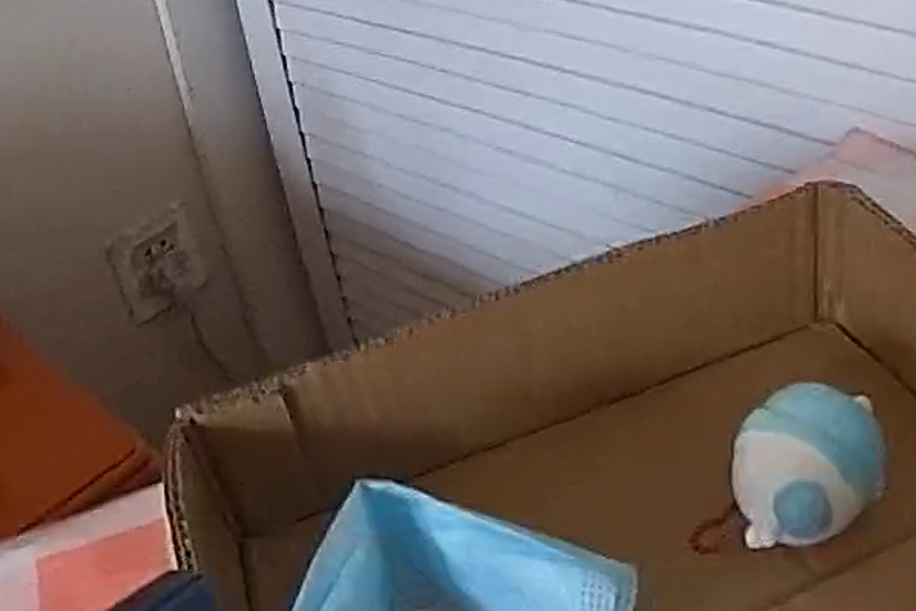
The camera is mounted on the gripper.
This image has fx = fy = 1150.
Query: Would tapping the round blue-white toy from the left move it closer to the middle of the image?
Result: no
Query: Which direction, as seen by the camera, would carry the round blue-white toy away from the blue face mask rather than toward it: right or left?
Result: right
Query: Cutting away the image from the bottom up, is the round blue-white toy gone before the blue face mask?
Result: no
